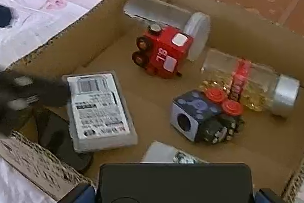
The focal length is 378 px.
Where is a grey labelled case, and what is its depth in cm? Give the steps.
Position in the image: (100, 111)
Edges: (68, 116), (126, 107)
Span in the image = sqrt((126 - 68)**2 + (116 - 107)**2) = 59 px
Actual span ~ 5.3 cm
Depth = focal length * actual span / span in the image = 378 * 5.3 / 59 = 34.0 cm
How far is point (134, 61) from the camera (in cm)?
39.0
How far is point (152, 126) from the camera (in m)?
0.35
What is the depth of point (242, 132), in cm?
35.1
